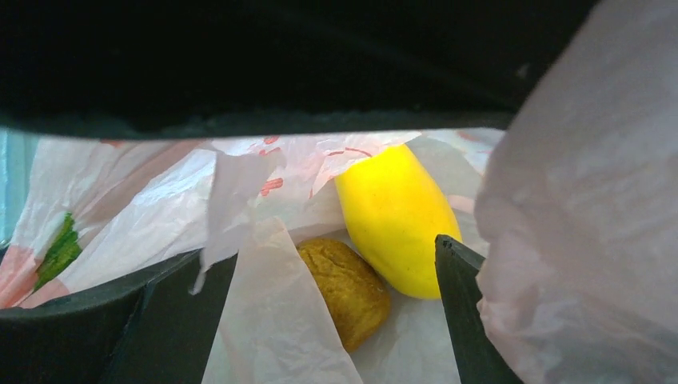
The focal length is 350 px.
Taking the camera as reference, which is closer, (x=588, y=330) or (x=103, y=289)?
(x=588, y=330)

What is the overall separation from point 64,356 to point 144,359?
26 mm

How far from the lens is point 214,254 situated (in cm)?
12.7

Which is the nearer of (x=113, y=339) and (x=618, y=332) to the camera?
(x=618, y=332)

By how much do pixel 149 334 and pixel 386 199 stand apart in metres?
0.130

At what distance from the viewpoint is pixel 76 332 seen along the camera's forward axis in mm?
63

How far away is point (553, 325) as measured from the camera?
0.063 meters

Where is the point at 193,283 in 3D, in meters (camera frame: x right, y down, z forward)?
(-0.049, 0.030, 0.111)

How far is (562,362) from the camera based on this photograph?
6.1 centimetres

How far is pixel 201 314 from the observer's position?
0.117 m

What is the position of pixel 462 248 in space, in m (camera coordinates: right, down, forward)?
(0.039, 0.019, 0.116)

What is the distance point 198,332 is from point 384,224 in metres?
0.106

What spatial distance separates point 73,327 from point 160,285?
28 millimetres

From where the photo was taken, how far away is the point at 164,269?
9.6 cm

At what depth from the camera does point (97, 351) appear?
69mm

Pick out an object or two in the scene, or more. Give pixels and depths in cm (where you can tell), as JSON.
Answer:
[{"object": "bag", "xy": [160, 200]}, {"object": "yellow mango", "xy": [396, 216], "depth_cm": 18.8}]

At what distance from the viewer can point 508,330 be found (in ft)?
0.262
